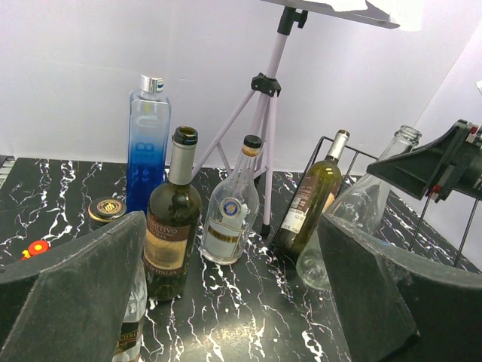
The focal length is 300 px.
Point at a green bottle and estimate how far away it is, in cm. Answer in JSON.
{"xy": [305, 204], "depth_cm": 58.6}
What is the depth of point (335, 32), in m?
0.733
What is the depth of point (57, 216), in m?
0.575
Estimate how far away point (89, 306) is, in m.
0.092
